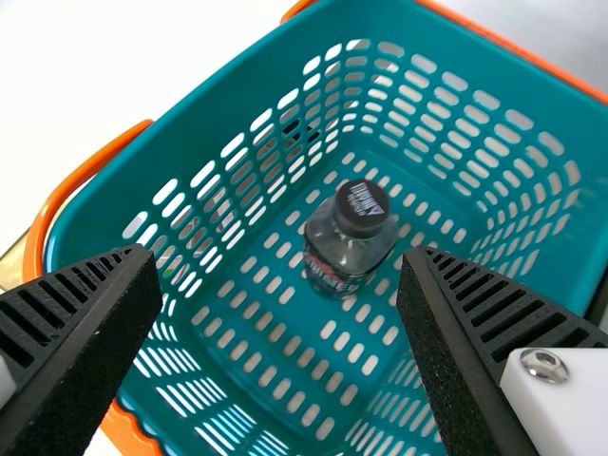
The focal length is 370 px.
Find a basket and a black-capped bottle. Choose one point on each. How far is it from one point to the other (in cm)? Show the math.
Basket: at (218, 95), depth ≈ 25.2 cm
Black-capped bottle: at (349, 243), depth ≈ 27.0 cm
Offset in the image plane ≈ 13.7 cm
Depth offset = 27.0 − 25.2 = 1.8 cm
Total distance = √(offset in the image plane² + depth offset²) = √(13.7² + 1.8²) = 13.8 cm
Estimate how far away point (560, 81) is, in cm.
29.1
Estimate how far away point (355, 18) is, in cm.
32.5
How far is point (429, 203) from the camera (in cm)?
44.6
